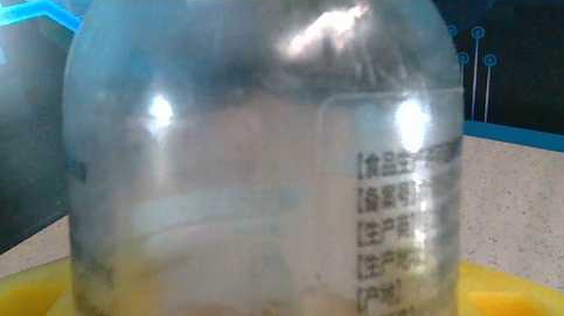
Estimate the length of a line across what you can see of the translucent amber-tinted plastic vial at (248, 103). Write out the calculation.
True size ≈ 5.1 cm
Edge pixels: (63, 103), (462, 103)
Size in the image = 462 - 63 = 399 px
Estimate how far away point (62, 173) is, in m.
0.565
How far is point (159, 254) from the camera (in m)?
0.048
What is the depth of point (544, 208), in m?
0.470
